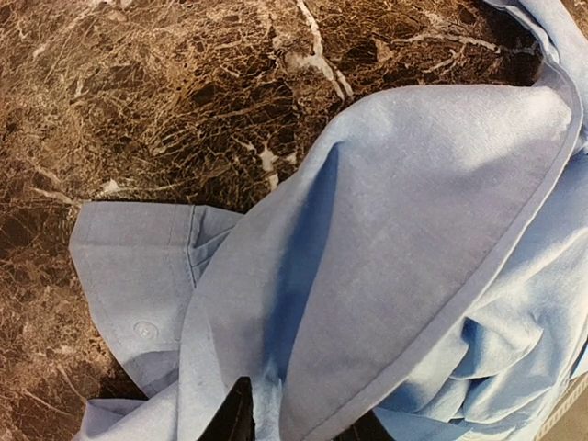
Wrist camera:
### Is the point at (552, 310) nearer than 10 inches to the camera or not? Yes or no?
yes

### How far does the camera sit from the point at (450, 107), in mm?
104 millimeters

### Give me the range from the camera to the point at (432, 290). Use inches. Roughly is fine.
3 inches

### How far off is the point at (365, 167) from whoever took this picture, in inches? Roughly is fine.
4 inches

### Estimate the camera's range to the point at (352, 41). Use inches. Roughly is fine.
6 inches

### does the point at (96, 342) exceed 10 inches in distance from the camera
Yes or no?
no

